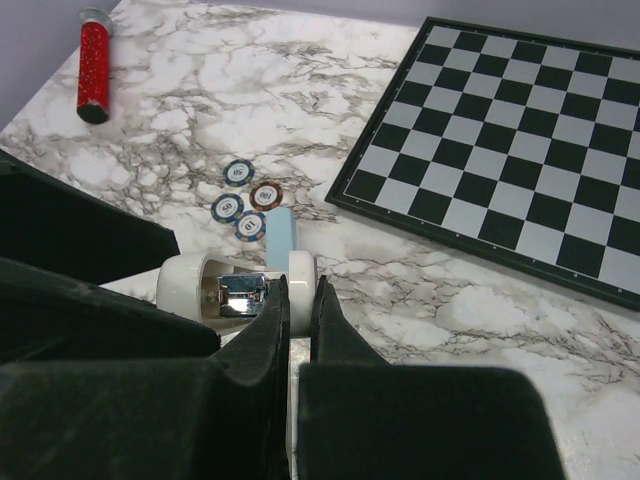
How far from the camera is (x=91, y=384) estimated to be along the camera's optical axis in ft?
0.110

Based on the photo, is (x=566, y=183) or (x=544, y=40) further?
(x=544, y=40)

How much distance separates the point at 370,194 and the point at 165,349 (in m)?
0.343

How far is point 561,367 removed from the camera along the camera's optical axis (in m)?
0.333

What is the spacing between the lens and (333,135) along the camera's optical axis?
486 millimetres

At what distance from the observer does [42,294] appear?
7.6 centimetres

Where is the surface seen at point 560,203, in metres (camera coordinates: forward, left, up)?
(0.378, -0.231, 0.037)

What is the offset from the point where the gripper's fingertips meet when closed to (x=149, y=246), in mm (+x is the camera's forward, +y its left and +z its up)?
(20, 69, 18)

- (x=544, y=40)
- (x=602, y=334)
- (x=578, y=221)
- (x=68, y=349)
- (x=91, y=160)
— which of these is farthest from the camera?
(x=91, y=160)

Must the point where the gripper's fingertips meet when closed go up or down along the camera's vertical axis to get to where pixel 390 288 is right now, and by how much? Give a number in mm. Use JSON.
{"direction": "down", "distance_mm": 26}

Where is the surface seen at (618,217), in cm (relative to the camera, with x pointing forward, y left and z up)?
(36.3, -27.7, 2.3)

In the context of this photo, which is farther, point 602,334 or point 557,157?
point 557,157

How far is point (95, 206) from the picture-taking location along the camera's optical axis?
155 mm

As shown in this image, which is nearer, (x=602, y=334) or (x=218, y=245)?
(x=602, y=334)

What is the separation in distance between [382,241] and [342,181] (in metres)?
0.079

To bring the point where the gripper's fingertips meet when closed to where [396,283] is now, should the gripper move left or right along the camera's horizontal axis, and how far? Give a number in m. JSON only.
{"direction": "right", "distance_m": 0.079}

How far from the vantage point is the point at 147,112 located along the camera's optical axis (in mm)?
557

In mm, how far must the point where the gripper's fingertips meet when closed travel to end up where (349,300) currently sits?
245

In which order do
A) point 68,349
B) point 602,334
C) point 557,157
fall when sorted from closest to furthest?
point 68,349 → point 602,334 → point 557,157

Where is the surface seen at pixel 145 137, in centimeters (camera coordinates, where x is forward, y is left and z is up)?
(53.5, 24.3, 14.3)

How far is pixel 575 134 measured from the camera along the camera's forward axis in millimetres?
410

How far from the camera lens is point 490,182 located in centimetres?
40.0

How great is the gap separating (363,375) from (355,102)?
510 mm

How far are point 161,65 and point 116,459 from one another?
2.235ft

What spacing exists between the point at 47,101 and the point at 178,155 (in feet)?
0.918

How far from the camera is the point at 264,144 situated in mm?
496
